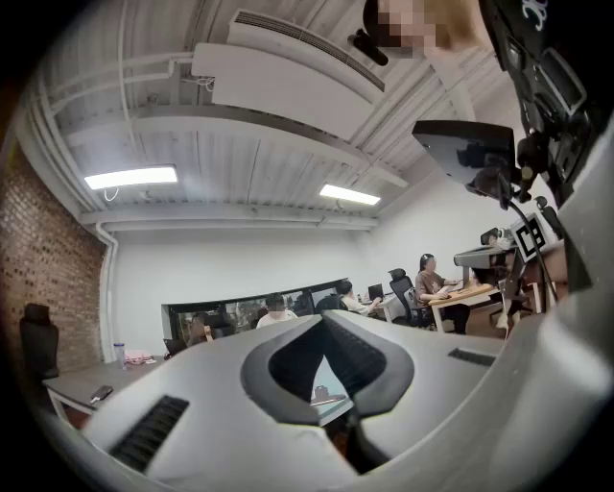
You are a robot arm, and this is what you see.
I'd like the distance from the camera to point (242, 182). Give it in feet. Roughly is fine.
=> Estimated at 6 feet.
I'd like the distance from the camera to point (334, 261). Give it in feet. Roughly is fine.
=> Estimated at 10 feet.
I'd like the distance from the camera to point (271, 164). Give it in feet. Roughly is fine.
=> Estimated at 6 feet.
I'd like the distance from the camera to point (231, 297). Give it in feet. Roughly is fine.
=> Estimated at 7 feet.
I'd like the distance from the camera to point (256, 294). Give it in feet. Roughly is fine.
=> Estimated at 7 feet.
